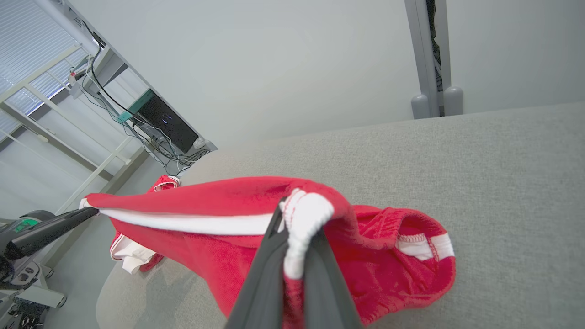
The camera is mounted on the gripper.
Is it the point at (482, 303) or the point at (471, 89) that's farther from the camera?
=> The point at (471, 89).
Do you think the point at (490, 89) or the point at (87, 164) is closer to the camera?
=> The point at (490, 89).
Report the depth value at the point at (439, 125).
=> 318 mm.
